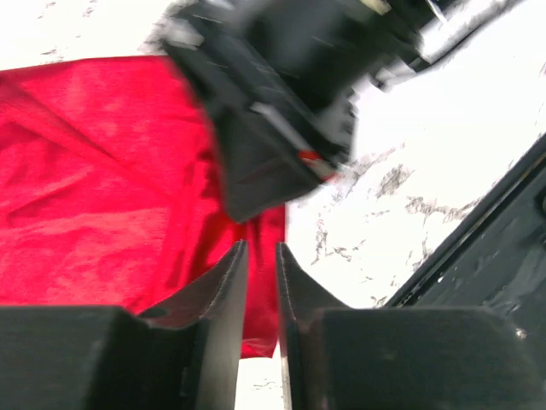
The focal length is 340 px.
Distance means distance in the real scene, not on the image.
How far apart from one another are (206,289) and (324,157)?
82mm

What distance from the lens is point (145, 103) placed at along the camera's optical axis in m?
0.231

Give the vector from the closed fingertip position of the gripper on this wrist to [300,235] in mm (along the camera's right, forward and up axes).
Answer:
(25, 96, 0)

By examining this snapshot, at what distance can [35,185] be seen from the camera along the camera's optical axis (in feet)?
0.742

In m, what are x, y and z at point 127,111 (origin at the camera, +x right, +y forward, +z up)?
(-0.102, 0.230, 0.068)

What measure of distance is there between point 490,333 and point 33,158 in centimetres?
27.2

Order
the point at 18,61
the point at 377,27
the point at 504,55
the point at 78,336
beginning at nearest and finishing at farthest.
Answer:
the point at 78,336 → the point at 377,27 → the point at 18,61 → the point at 504,55

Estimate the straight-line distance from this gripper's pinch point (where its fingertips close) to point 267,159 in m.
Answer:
0.052

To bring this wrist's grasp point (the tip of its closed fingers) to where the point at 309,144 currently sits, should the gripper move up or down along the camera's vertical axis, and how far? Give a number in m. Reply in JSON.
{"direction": "up", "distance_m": 0.047}

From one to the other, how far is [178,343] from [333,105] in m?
0.129

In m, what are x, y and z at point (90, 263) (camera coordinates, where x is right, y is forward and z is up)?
(-0.128, 0.231, -0.038)

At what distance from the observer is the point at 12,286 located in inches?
8.87

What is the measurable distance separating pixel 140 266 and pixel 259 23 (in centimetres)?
17.6

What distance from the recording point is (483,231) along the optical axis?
0.259 m

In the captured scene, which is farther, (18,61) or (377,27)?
(18,61)

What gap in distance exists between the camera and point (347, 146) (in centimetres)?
15.7

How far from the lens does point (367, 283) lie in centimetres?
25.1

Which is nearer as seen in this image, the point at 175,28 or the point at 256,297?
the point at 175,28

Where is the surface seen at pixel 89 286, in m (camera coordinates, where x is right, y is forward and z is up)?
(-0.130, 0.231, -0.054)

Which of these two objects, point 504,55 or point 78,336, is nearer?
point 78,336

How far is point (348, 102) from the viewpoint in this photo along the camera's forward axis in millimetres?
173

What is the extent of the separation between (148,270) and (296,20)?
0.609 feet

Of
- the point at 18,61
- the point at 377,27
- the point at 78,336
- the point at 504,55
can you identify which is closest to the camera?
the point at 78,336

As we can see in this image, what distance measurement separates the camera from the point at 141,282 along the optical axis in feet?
0.766

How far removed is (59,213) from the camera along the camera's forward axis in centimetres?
22.8

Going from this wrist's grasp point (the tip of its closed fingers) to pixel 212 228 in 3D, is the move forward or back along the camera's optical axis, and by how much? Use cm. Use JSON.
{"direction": "forward", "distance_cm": 8.7}

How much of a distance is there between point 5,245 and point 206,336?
0.237 m
